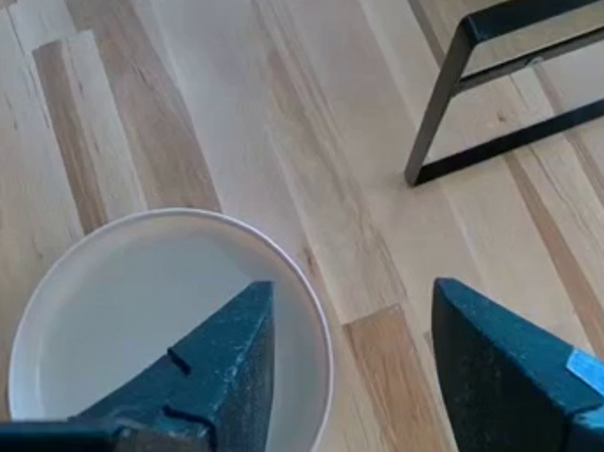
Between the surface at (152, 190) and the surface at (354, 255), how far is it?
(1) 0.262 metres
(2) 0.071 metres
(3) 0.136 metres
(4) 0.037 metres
3
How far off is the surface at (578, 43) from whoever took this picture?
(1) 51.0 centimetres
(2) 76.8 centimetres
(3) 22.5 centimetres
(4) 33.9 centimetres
3
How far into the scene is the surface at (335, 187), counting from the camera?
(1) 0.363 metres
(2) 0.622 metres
1
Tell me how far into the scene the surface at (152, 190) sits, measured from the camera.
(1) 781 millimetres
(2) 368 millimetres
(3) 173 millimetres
2
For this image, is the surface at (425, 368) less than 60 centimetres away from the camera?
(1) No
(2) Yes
2
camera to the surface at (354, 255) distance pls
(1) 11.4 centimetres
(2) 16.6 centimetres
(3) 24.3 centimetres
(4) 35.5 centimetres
4
